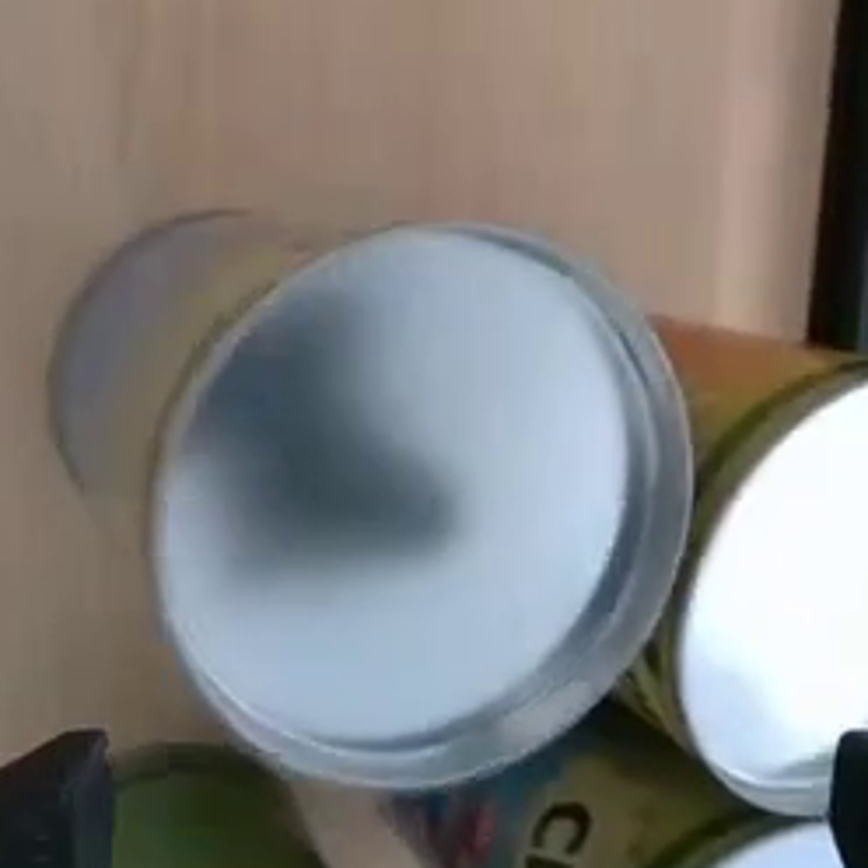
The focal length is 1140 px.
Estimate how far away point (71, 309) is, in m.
0.213
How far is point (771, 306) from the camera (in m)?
0.309
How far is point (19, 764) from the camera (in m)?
0.097
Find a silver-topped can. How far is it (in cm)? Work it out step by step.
Pixel: (372, 425)
Endpoints: (356, 781), (382, 232)
Apparent size = sqrt((382 - 356)^2 + (781 - 232)^2) = 550 px
True size ≈ 7.3 cm
Depth = focal length * true size / apparent size = 1140 * 7.3 / 550 = 15.1 cm
